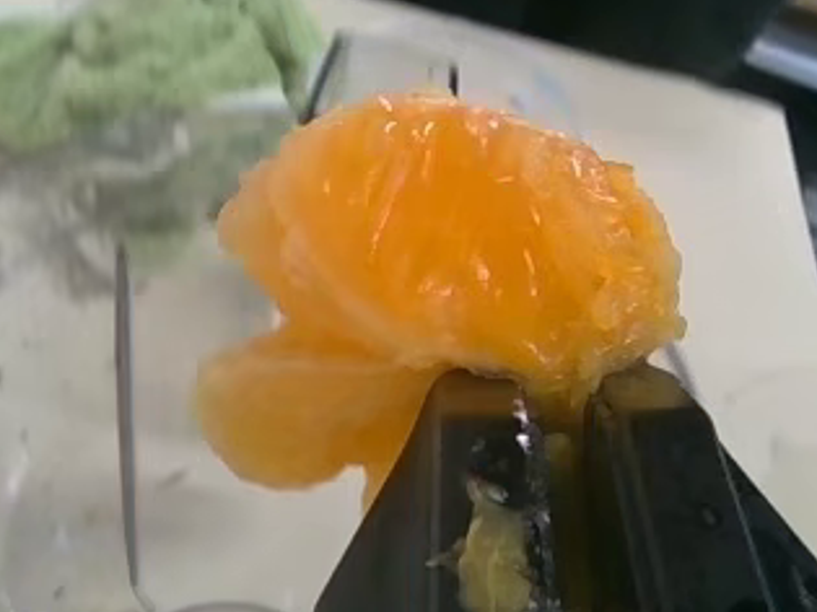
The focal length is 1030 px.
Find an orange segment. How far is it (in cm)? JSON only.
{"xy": [442, 283], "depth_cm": 8.9}
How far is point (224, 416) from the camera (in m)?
0.10
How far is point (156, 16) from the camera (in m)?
0.42
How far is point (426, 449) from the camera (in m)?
0.08
